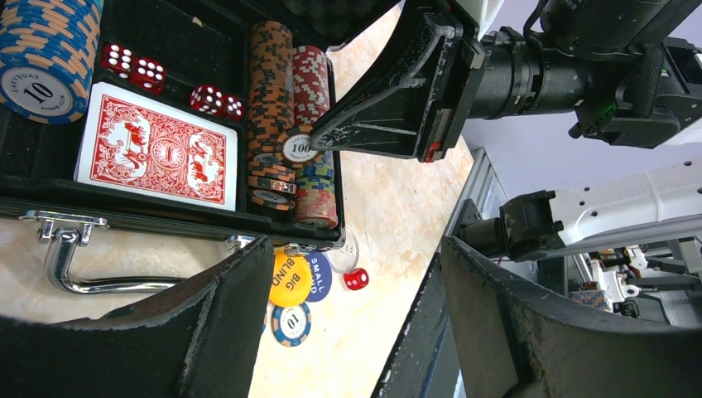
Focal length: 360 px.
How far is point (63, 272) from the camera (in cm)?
17.9
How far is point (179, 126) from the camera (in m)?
0.23
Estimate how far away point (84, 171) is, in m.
0.18
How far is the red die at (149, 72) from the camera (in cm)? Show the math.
Physical size ≈ 1.9 cm
Endpoints: (143, 88), (154, 61)
Size in the image = sqrt((154 - 143)^2 + (88 - 61)^2) = 29 px
Distance = focal length * physical size / size in the image = 360 * 1.9 / 29 = 23.6 cm
